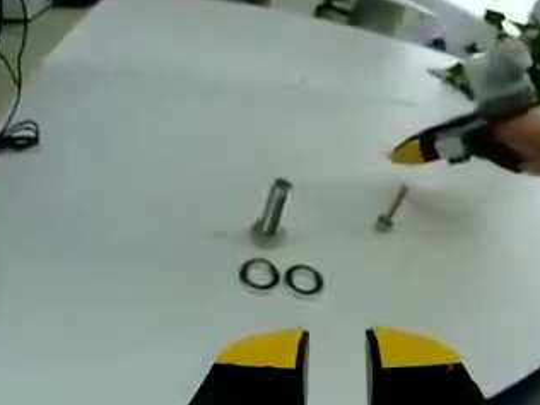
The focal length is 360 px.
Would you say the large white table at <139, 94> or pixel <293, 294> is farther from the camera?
the large white table at <139, 94>
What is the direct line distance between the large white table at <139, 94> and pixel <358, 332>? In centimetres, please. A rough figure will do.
about 43 cm
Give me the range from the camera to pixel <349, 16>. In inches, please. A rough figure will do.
about 139 in
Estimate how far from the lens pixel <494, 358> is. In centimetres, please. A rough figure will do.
about 28 cm
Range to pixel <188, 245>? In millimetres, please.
about 324 mm
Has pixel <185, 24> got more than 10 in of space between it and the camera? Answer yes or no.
yes
